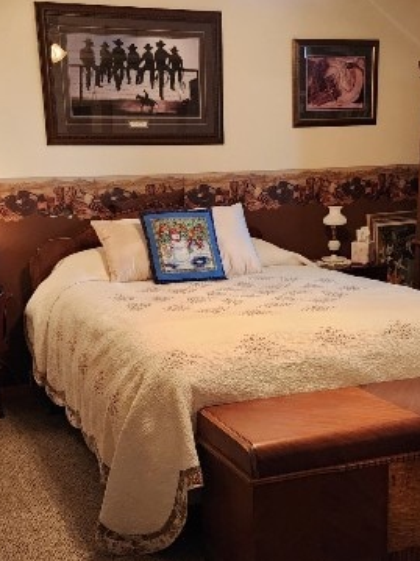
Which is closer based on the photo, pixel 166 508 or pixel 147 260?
pixel 166 508

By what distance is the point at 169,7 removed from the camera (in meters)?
4.58

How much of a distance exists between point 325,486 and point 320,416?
0.23 m

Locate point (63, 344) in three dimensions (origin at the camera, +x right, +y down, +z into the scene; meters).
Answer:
(-0.67, 0.30, 3.44)

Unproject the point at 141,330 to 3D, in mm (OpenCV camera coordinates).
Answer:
(-252, 189, 2760)

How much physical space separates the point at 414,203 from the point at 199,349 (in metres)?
3.16

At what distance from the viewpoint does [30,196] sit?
439 centimetres

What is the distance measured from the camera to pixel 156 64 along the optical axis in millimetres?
4569

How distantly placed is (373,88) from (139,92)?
5.20ft

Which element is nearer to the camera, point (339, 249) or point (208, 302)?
point (208, 302)

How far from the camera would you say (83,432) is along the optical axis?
3017mm

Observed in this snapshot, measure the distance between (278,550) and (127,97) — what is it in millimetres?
3135

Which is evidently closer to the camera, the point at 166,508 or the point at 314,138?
the point at 166,508

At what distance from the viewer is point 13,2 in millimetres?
4292

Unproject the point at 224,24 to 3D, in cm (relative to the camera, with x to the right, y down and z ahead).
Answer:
(9, -149, 470)

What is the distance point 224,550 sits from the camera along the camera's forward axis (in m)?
2.27

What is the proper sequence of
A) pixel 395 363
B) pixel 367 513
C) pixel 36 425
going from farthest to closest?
pixel 36 425
pixel 395 363
pixel 367 513

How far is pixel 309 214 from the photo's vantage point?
498 centimetres

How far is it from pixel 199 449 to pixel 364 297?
1.24 meters

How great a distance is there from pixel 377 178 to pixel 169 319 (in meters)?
2.71

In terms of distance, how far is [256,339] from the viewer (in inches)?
104

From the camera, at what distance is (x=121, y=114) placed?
452 centimetres

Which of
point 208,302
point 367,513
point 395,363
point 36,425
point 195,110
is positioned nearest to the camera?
point 367,513
